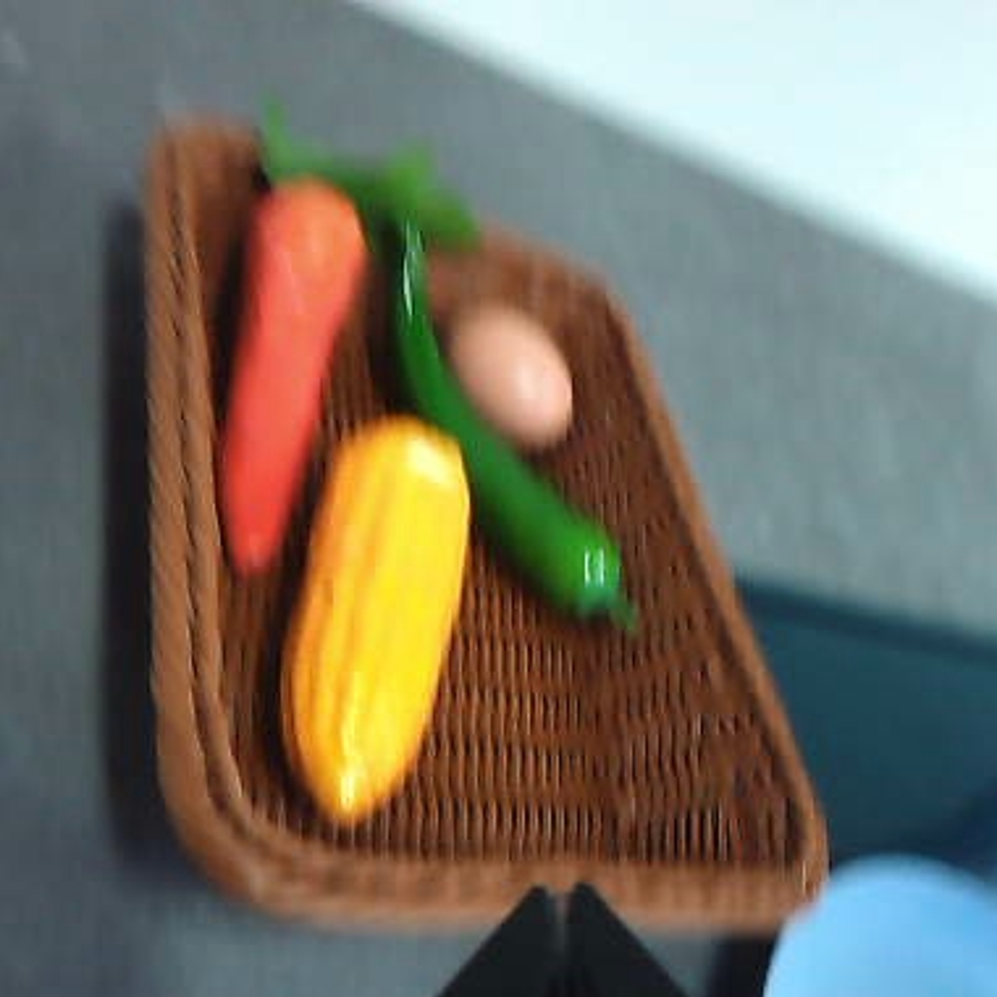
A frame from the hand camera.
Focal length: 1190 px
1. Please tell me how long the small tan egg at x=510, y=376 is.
Best guess, 6.6 centimeters.
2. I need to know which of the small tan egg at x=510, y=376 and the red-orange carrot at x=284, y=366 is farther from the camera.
That would be the small tan egg.
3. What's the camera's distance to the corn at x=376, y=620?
Looks like 32.5 centimeters.
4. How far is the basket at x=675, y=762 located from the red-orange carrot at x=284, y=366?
Looks like 17.7 centimeters.
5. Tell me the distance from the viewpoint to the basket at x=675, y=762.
Depth: 38.9 centimeters.
